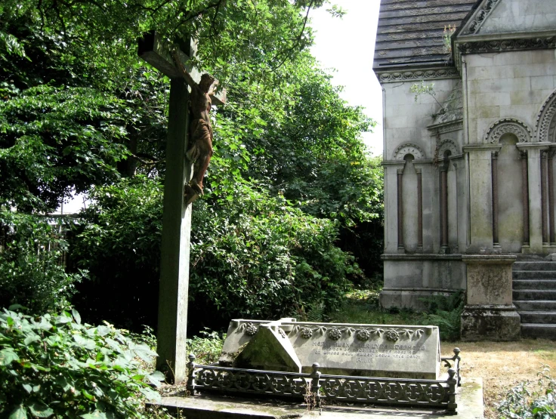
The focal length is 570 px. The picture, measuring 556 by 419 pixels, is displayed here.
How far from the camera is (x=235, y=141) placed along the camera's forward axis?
1170 centimetres

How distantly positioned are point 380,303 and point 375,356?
924 cm

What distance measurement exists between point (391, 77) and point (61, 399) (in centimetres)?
1387

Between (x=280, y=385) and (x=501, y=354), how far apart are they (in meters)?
4.91

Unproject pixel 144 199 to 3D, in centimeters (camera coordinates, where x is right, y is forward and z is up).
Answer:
(-257, 1109, 19)

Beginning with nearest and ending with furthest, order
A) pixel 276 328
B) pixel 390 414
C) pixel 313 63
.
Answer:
pixel 390 414 → pixel 276 328 → pixel 313 63

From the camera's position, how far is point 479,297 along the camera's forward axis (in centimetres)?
1084

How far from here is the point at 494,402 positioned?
6312 mm

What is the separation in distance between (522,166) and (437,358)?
8027 mm

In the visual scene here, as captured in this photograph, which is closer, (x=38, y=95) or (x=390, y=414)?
(x=390, y=414)

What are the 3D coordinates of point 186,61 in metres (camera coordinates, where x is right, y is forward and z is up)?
(-1.07, 6.75, 1.74)

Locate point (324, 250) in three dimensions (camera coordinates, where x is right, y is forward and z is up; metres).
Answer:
(1.08, 13.33, -0.95)

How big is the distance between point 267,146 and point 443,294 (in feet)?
28.4

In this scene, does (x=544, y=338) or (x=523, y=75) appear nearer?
(x=544, y=338)

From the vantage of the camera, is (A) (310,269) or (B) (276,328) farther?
(A) (310,269)

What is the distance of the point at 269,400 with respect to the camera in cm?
598

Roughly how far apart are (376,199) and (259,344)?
15.4 m

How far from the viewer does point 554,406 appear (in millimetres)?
4789

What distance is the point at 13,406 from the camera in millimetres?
3340

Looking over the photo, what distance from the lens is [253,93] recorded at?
13.5 meters

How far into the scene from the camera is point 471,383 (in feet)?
22.2

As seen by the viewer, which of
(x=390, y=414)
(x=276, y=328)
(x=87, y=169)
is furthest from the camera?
(x=87, y=169)

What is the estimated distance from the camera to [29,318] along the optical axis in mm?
3936
